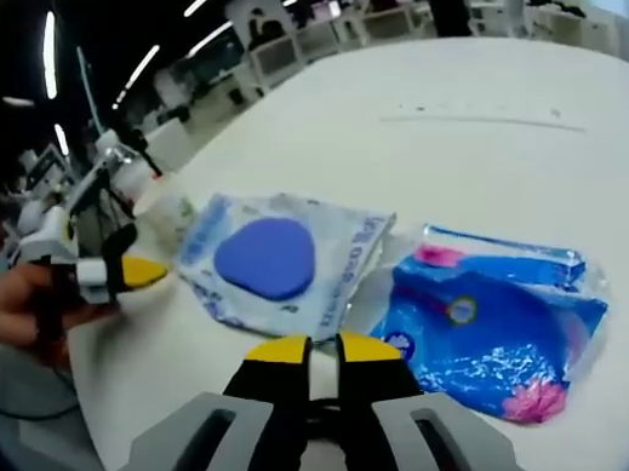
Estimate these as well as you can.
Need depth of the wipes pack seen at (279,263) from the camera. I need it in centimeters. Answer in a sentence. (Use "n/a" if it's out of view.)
The camera is 20.1 cm from the wipes pack seen at (279,263).
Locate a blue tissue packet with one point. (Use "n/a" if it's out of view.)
(497,323)
